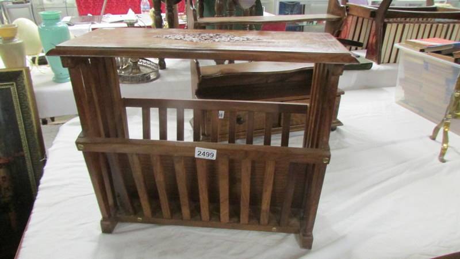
At what distance from the camera does the carved wooden top panel at (207, 44) appear? About 63.5 cm.
Tell me if the wooden table leg at (318, 139) is beyond 100 cm from the camera. (Y/N) N.
How long would a straight line from the wooden table leg at (318, 139) to the carved wooden top panel at (207, 44) be? About 24.2 cm.
Between the point at (6, 198) and the point at (1, 203), what's the distance? About 1.6 cm.
Could you estimate how far the point at (297, 81) is from the camera? About 99.4 cm.
